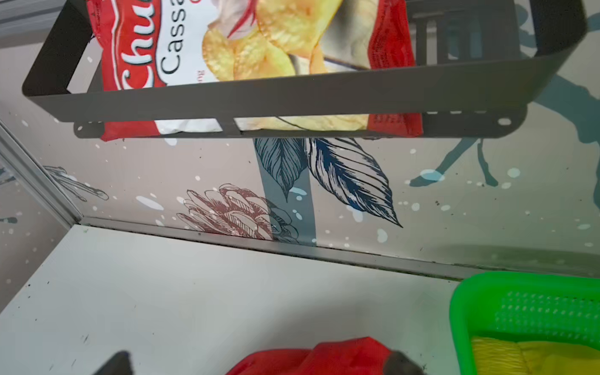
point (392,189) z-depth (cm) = 45.3
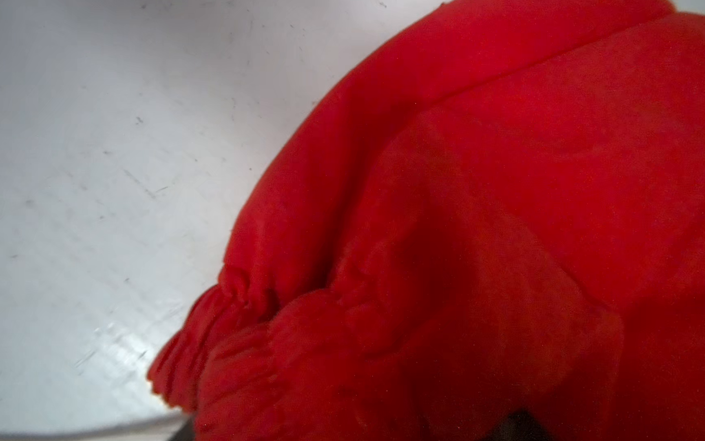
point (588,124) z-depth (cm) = 12.3
